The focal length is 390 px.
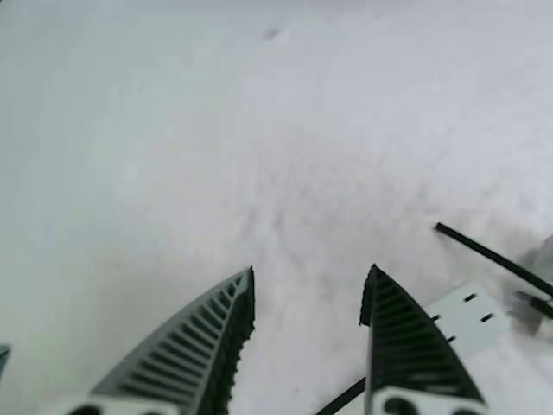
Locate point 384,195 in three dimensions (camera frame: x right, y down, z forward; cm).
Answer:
(7.4, -0.8, 27.1)

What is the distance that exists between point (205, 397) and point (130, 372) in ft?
0.057

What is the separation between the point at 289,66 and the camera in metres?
0.365

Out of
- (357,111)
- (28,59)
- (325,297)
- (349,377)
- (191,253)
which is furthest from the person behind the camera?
(28,59)

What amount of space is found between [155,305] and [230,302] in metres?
0.176

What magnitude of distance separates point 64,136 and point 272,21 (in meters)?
0.240

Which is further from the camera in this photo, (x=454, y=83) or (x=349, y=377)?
(x=454, y=83)

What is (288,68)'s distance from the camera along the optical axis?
1.193ft

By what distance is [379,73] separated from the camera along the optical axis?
1.092 feet

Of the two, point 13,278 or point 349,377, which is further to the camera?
point 13,278

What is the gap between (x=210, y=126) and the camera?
0.345 meters

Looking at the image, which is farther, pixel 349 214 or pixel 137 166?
pixel 137 166

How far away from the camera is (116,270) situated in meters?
0.290

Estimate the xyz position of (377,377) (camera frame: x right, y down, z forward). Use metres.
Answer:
(0.021, 0.036, 0.084)

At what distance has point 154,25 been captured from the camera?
457 mm

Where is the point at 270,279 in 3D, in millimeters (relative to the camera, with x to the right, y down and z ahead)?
(-6, 47, 257)

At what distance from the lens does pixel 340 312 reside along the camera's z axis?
23.5 centimetres

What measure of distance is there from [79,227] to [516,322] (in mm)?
315

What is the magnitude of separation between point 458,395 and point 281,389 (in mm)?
158

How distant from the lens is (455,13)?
347 millimetres

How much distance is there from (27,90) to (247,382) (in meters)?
0.418

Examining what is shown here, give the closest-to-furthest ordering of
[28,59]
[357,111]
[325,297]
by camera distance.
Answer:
[325,297] < [357,111] < [28,59]

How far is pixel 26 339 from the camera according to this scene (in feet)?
0.900
